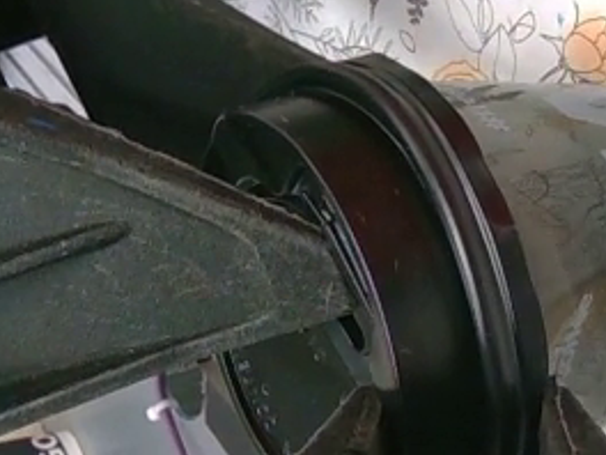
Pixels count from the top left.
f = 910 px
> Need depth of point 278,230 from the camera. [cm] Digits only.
13.7
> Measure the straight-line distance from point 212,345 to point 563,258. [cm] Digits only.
5.8
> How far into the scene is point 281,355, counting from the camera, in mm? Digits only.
168
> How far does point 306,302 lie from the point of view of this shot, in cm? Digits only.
13.8
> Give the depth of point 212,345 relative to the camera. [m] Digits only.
0.145
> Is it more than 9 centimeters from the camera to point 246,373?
yes
